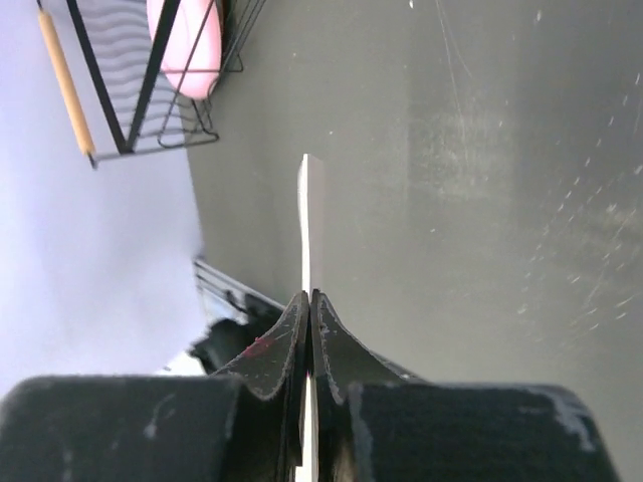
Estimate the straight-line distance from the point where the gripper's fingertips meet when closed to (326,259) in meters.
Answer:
0.398

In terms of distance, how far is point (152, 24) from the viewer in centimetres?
60.6

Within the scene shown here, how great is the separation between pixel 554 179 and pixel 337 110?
241 mm

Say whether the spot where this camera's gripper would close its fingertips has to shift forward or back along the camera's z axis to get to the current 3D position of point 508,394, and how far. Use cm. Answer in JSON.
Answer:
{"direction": "back", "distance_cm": 11.6}

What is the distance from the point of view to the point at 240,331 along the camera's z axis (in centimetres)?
61.4

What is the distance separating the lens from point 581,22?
26.5 centimetres

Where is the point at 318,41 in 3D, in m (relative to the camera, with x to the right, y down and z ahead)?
(-0.003, -0.228, 0.439)

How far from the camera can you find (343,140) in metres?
0.457

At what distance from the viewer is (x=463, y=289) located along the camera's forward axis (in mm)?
397

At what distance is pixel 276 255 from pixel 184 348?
0.430 m

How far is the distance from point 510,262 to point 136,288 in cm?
71.3

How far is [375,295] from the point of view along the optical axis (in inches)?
19.47

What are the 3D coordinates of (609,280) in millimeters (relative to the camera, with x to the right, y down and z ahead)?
(221, 28, 298)

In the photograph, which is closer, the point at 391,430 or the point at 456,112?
the point at 391,430

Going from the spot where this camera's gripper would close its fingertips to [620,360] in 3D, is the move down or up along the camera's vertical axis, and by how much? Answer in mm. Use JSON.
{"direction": "down", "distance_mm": 73}

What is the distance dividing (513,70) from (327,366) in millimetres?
313

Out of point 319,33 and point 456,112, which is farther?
point 319,33

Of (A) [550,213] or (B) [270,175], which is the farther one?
(B) [270,175]

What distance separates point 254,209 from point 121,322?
0.399 m

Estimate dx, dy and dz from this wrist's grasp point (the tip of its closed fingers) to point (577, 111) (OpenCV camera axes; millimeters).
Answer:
(189, -116, 133)

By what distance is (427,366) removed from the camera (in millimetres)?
465

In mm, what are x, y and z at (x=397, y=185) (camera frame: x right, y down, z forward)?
(81, -63, 419)

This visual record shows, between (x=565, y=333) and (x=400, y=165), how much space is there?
21.7 centimetres

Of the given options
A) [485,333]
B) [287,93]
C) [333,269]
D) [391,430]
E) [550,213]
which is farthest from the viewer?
[333,269]

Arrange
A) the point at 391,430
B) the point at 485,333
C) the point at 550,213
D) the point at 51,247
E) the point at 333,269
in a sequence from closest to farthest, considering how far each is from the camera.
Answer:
1. the point at 391,430
2. the point at 550,213
3. the point at 485,333
4. the point at 333,269
5. the point at 51,247

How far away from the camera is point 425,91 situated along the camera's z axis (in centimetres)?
36.3

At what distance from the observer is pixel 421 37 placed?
35.1 centimetres
